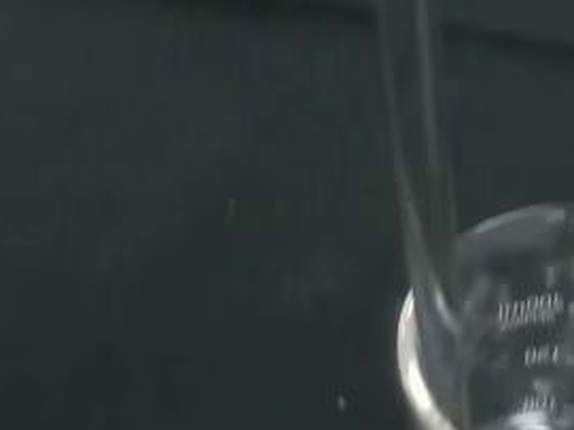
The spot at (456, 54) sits 17.5 in from the camera.
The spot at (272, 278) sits 15.1 in from the camera.
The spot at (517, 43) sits 17.6 in from the camera.
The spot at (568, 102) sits 16.7 in from the camera.
